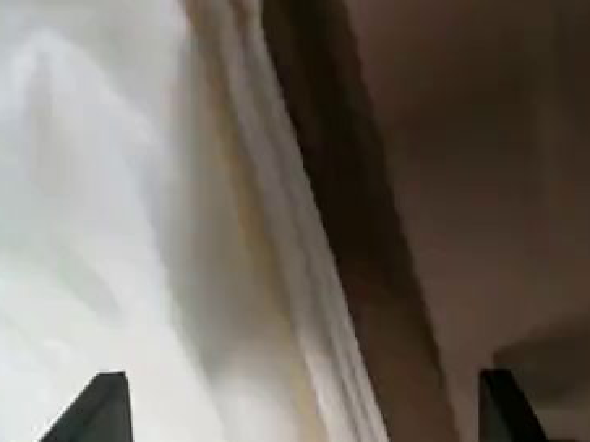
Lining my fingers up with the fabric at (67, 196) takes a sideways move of 5.5cm to the left.
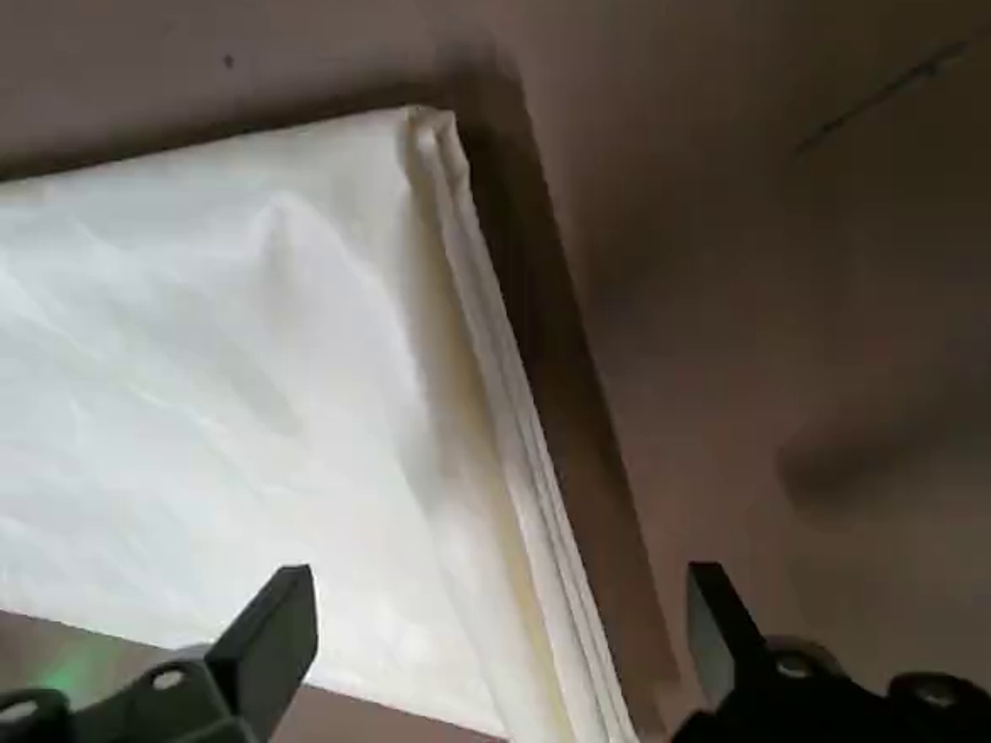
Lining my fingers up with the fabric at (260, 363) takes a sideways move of 6.7cm to the left.
